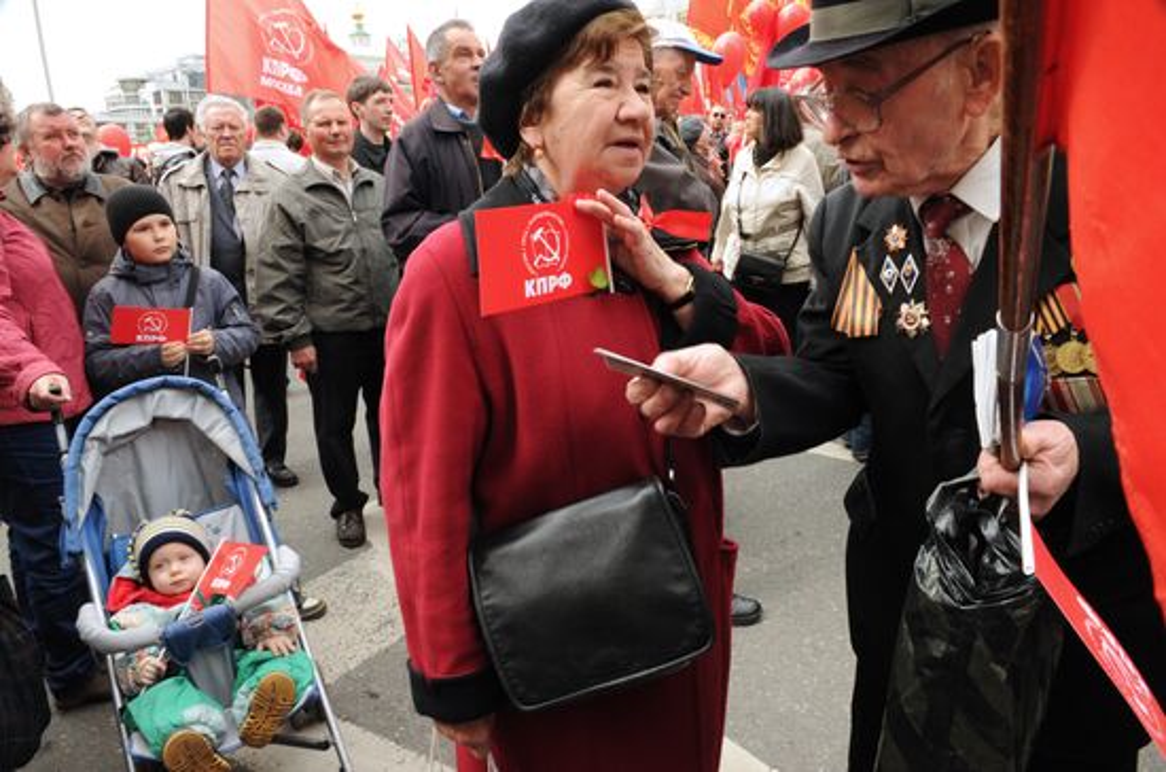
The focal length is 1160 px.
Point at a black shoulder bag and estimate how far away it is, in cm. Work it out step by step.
Location: (590, 597)
Edge pixels: (488, 647), (687, 546)
Size in the image = sqrt((687 - 488)^2 + (647 - 546)^2) = 223 px
Actual size ≈ 27.6 cm
Depth = focal length * actual size / size in the image = 1160 * 27.6 / 223 = 143.6 cm
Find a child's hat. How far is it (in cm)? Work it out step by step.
Location: (166, 537)
Edge pixels: (130, 554), (200, 524)
Size in the image = sqrt((200 - 130)^2 + (554 - 524)^2) = 76 px
Actual size ≈ 15.0 cm
Depth = focal length * actual size / size in the image = 1160 * 15.0 / 76 = 228.9 cm
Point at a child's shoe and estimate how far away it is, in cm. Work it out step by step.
Location: (268, 709)
Edge pixels: (251, 745), (285, 673)
Size in the image = sqrt((285 - 251)^2 + (745 - 673)^2) = 80 px
Actual size ≈ 14.2 cm
Depth = focal length * actual size / size in the image = 1160 * 14.2 / 80 = 205.9 cm
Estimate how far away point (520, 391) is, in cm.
145.1
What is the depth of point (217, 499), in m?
2.54
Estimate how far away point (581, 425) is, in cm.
147.5
